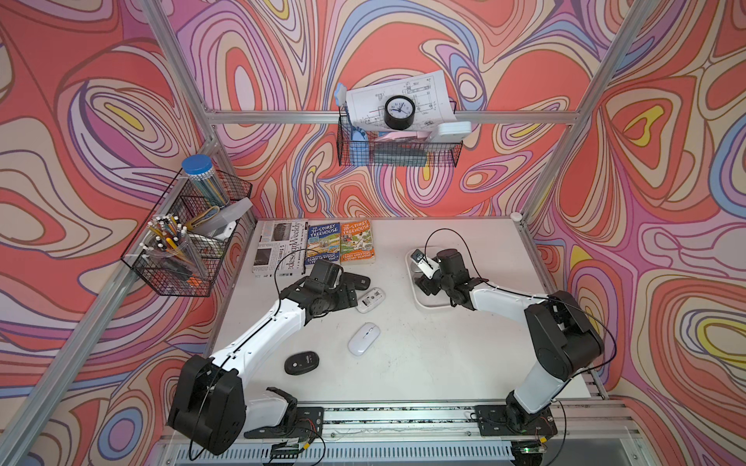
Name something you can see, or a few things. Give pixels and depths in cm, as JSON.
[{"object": "aluminium base rail", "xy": [354, 433], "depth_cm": 73.7}, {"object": "black round mouse", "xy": [301, 363], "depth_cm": 82.2}]
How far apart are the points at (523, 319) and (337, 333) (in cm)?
57.1
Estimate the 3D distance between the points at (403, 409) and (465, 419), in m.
0.17
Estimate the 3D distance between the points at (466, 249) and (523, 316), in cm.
27.6
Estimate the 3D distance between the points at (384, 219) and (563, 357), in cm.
89.0
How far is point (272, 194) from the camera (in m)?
1.16
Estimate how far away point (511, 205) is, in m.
1.23
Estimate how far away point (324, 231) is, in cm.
114.6
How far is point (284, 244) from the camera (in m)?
1.09
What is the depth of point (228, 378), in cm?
41.4
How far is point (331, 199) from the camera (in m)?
1.19
